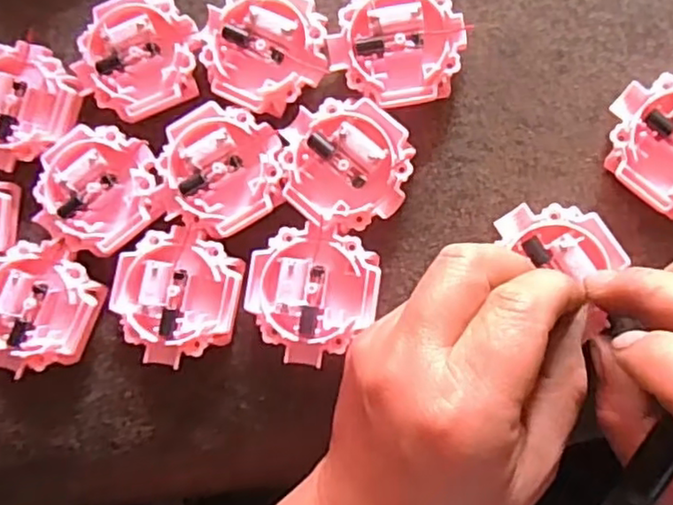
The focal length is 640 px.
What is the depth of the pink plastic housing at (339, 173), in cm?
26.3
